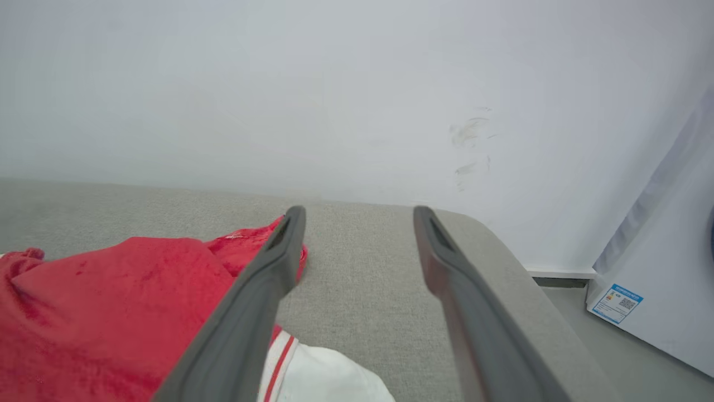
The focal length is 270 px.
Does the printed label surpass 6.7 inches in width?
No

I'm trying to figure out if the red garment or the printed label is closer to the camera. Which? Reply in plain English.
The red garment is closer.

